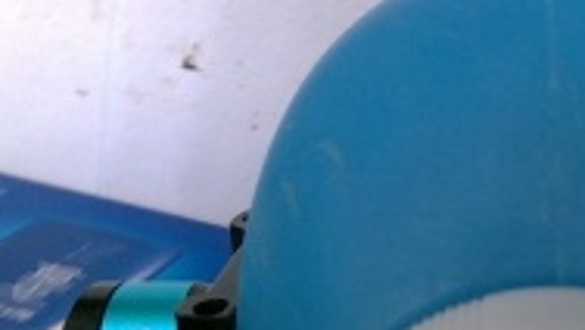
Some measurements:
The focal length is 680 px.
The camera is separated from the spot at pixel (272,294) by 8.9 cm.
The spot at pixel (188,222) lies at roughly 36.5 cm from the camera.
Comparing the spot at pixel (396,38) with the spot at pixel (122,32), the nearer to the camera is the spot at pixel (396,38).
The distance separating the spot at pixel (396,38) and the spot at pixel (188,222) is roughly 28.7 cm.
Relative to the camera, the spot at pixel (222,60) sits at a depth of 35.1 cm.
